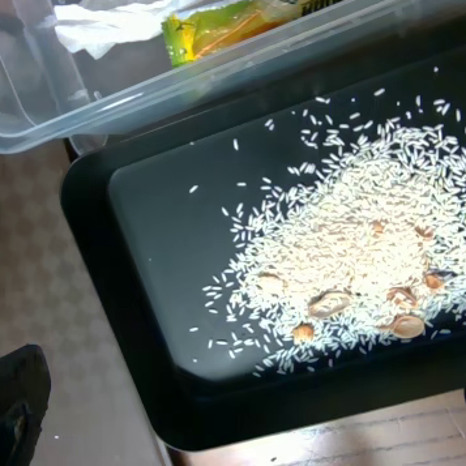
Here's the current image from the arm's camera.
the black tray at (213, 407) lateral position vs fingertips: Left: 3 cm.
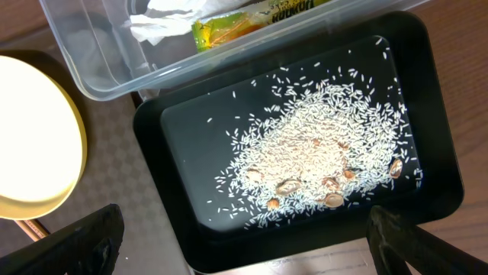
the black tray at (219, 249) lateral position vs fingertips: Left: 3 cm.
